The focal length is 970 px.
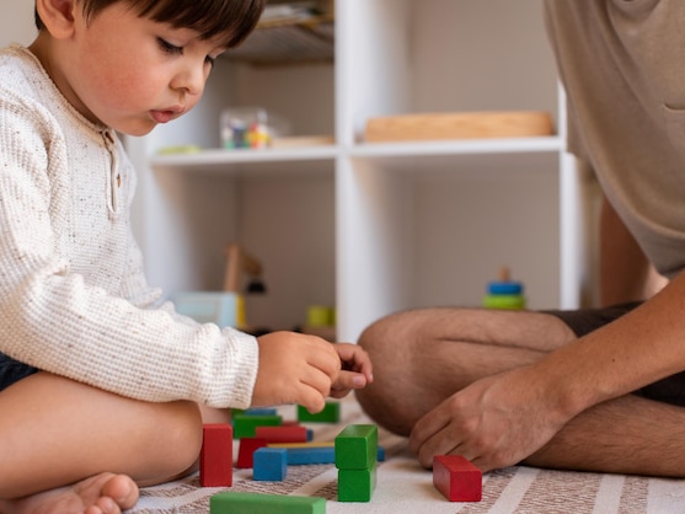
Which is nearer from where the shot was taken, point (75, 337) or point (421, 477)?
point (75, 337)

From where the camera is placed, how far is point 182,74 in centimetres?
95

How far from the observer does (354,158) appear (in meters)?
1.80

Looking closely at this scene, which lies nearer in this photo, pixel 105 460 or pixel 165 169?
pixel 105 460

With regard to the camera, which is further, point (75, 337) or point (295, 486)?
point (295, 486)

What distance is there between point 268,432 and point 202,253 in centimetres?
100

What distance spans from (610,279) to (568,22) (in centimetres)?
43

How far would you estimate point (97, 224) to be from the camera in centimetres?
100

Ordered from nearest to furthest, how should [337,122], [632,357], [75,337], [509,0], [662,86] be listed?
[75,337], [632,357], [662,86], [337,122], [509,0]

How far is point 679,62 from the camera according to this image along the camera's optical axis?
1107mm

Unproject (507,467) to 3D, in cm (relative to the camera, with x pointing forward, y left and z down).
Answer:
(105, -18, 23)

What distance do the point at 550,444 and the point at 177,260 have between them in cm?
114

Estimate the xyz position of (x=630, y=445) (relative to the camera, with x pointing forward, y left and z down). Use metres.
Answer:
(1.01, -0.30, 0.20)

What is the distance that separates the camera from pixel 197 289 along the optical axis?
2097mm

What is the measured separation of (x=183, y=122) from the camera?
6.67ft

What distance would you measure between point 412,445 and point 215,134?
4.23ft

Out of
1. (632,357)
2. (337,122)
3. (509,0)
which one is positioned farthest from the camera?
(509,0)

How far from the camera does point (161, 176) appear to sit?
1941mm

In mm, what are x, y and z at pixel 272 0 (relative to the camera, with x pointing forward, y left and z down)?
(2097, 152, -555)

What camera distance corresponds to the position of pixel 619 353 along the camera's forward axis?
0.95 meters

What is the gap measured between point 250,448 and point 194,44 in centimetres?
45

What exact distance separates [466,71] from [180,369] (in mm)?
1506

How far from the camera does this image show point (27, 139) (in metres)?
0.88
